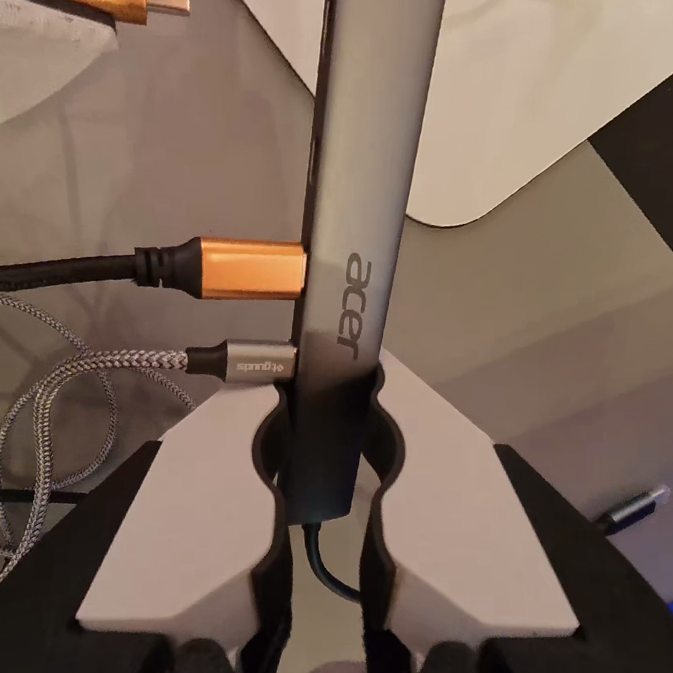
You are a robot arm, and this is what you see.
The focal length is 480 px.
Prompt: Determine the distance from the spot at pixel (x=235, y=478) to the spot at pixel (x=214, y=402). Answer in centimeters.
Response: 2.5 centimeters

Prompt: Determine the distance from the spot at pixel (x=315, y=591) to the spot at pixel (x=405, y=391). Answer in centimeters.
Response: 14.6 centimeters

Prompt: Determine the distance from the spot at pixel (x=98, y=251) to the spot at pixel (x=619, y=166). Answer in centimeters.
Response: 23.4 centimeters

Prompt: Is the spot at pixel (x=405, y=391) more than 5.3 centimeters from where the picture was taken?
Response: yes

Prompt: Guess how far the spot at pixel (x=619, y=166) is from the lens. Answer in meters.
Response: 0.223 meters

